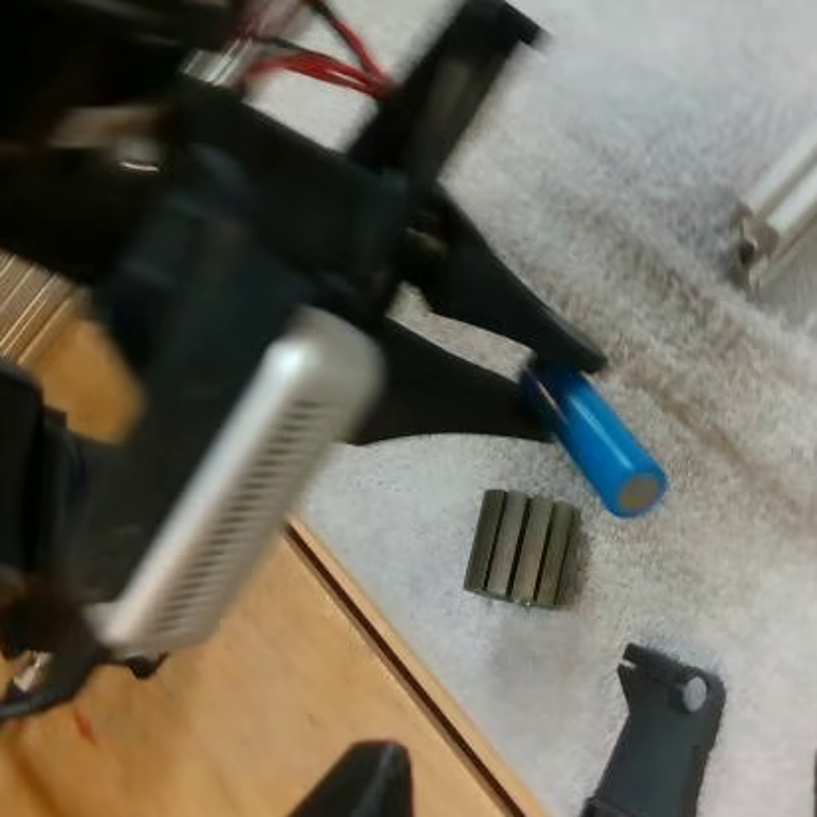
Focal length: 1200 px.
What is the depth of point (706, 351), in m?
0.486
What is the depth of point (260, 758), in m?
0.538
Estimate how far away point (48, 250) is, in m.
0.281
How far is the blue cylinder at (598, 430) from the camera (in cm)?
33.8
